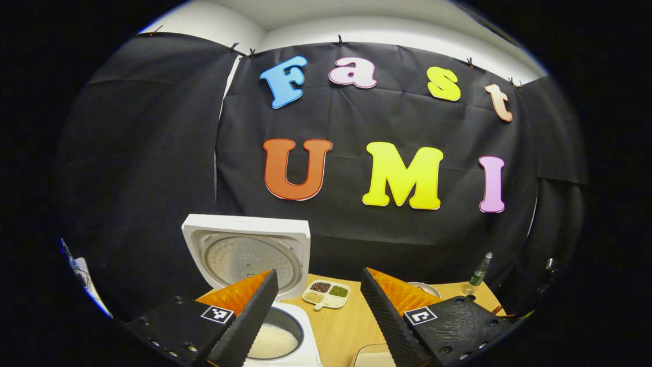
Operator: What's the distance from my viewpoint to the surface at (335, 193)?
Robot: Approximately 71.9 cm.
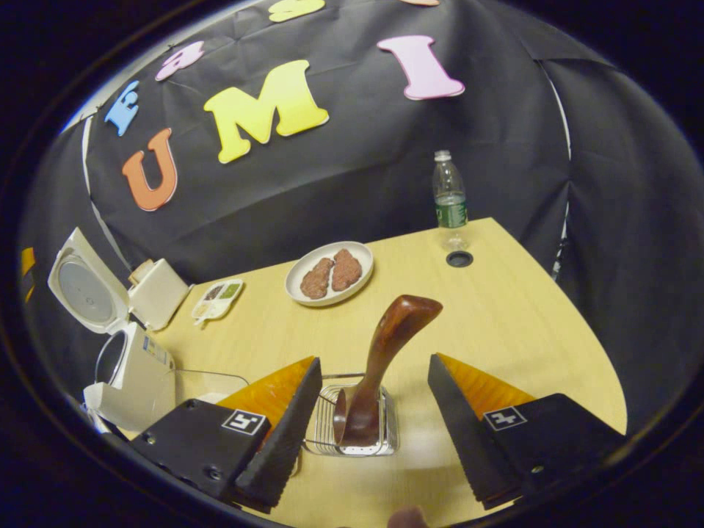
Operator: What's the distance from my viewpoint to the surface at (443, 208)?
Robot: Approximately 38.7 cm.
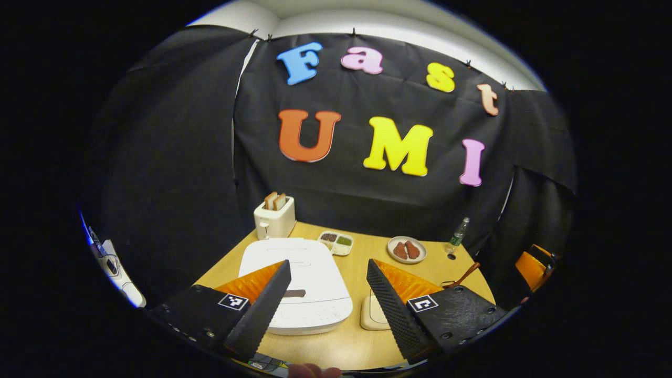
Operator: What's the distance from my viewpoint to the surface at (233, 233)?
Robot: Approximately 85.9 cm.
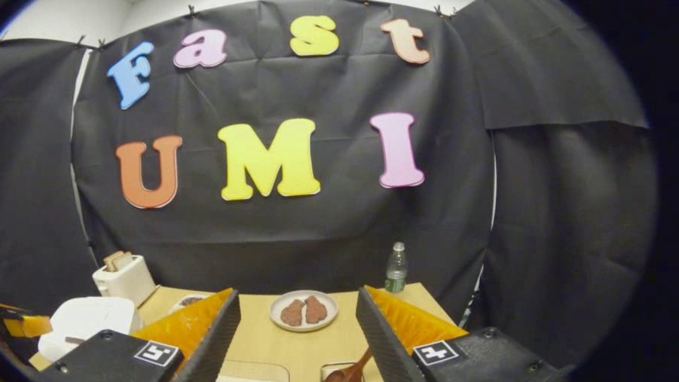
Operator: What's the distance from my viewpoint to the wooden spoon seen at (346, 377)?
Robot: Approximately 28.8 cm.
